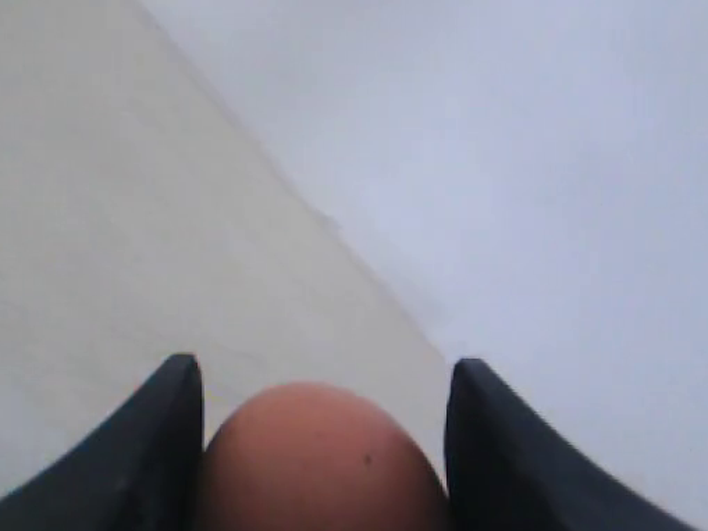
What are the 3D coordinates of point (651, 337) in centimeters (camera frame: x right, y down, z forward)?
(19.2, 4.6, 45.7)

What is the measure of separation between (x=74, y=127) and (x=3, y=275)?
94mm

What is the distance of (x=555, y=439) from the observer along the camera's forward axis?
93 millimetres

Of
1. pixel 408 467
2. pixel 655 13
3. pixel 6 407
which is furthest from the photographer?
pixel 655 13

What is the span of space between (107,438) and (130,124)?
322 millimetres

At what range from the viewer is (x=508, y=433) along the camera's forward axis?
9.3cm

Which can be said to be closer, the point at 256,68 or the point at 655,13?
the point at 655,13

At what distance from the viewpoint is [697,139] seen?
0.374 meters

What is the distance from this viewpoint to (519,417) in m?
0.098

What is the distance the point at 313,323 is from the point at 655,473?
28.0 cm

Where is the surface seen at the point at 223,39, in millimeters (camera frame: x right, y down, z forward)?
(-80, -138, 411)

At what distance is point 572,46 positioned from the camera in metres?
0.362

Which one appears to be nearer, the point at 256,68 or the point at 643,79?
the point at 643,79

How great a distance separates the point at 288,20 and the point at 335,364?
0.214 m

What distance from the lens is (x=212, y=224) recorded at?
40.4 cm

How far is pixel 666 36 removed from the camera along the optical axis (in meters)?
0.349

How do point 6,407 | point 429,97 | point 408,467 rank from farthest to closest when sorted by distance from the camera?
point 429,97 > point 6,407 > point 408,467

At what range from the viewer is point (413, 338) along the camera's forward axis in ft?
1.706

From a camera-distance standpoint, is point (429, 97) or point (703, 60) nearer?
point (703, 60)

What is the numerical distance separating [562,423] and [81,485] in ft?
1.636

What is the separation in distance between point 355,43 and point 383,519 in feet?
1.105

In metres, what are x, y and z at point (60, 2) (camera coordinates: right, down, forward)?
(-0.165, -0.148, 0.374)

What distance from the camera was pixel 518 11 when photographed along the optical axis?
0.356 m
